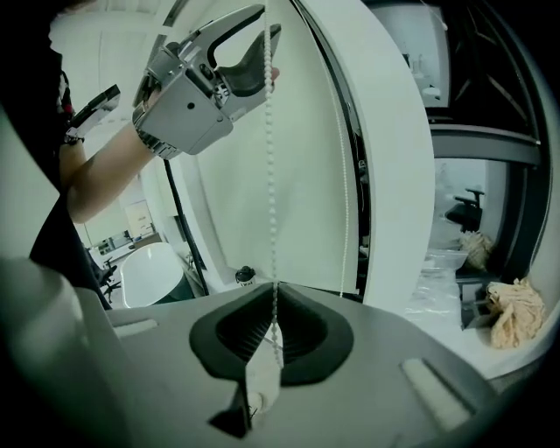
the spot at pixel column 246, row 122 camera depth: 0.36 metres.
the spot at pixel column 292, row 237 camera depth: 0.39 metres.
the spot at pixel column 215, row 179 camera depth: 0.58 metres.
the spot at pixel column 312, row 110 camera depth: 0.23 metres.
